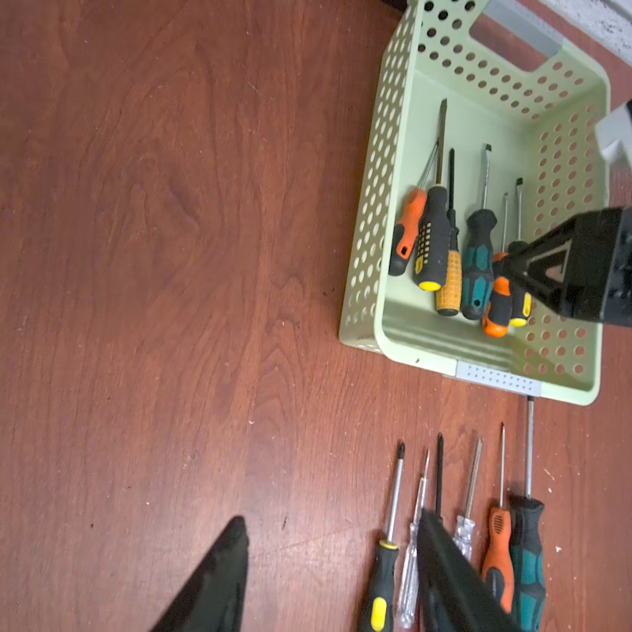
Question: Would a small move of the gripper to the camera's left take it farther from the orange-handled screwdriver at (404, 233)?
Answer: yes

Question: Is the claim 'the light green bin at (534, 112) is not on the right side of the photo' correct?
Answer: no

